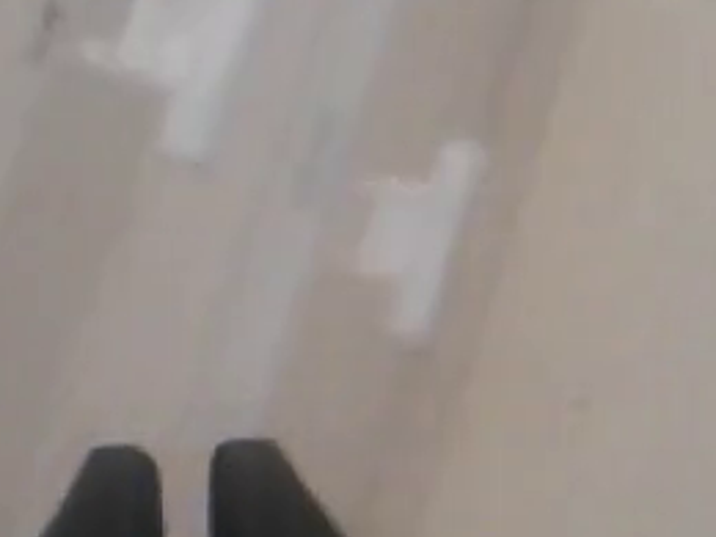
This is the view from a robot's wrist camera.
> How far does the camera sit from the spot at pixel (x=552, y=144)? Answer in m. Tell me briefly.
Approximately 0.23 m.
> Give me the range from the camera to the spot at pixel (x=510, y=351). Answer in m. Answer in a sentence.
It's 0.22 m away.
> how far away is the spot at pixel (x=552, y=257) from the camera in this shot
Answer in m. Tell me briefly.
0.22 m or so.
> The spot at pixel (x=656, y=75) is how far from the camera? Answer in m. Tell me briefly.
Looks like 0.22 m.
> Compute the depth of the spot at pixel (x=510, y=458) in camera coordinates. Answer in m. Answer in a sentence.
The camera is 0.21 m from the spot at pixel (x=510, y=458).
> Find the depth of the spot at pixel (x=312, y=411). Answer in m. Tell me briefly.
Depth: 0.23 m.
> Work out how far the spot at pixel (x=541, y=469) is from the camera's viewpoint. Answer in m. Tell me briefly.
Somewhere near 0.21 m.
